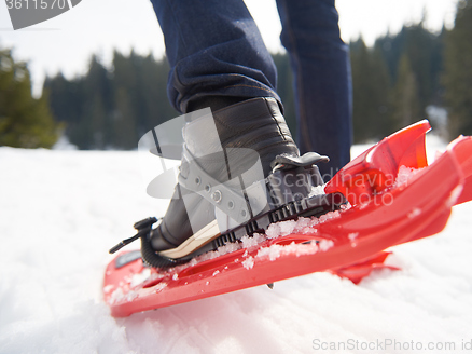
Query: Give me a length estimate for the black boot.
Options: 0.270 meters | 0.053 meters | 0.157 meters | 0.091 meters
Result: 0.270 meters
